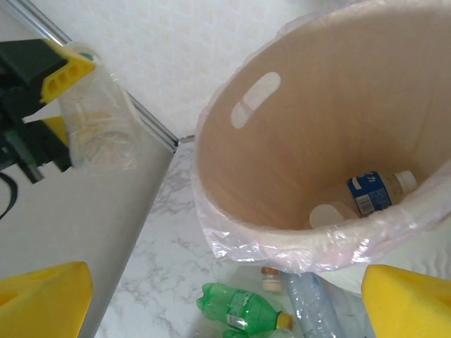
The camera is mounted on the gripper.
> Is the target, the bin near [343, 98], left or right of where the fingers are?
For alignment with the bin near [343, 98], the direction of travel is right.
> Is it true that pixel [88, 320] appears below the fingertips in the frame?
Yes.
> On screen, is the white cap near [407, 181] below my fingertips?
No.
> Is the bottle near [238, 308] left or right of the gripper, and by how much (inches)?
Measured sideways from the fingers, the position of the bottle near [238, 308] is 0.7 inches to the right.
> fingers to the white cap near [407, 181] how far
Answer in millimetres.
The Euclidean distance from the gripper fingertips to the white cap near [407, 181] is 421 millimetres.
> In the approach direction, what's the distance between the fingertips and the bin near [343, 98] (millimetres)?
The forward offset of the bin near [343, 98] from the gripper's fingertips along the approach axis is 319 millimetres.
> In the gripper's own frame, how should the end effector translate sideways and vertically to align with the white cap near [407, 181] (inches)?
The sideways and vertical offset from the gripper's axis to the white cap near [407, 181] is 10.6 inches to the right and 4.5 inches down.
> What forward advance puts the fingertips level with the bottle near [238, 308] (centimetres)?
The forward distance from the fingertips along the gripper's pointing direction to the bottle near [238, 308] is 23.5 centimetres.
